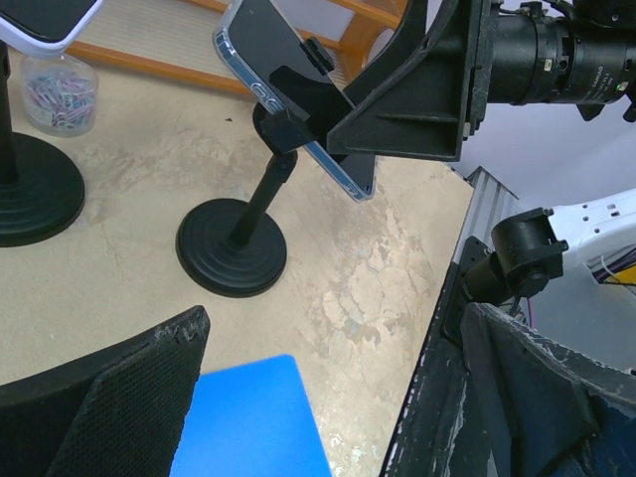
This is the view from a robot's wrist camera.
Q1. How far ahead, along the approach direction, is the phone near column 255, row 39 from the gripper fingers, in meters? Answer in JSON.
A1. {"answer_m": 0.173}

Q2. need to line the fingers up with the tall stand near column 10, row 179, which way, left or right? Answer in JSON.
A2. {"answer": "left"}

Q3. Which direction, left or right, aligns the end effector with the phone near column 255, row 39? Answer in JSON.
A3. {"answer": "left"}

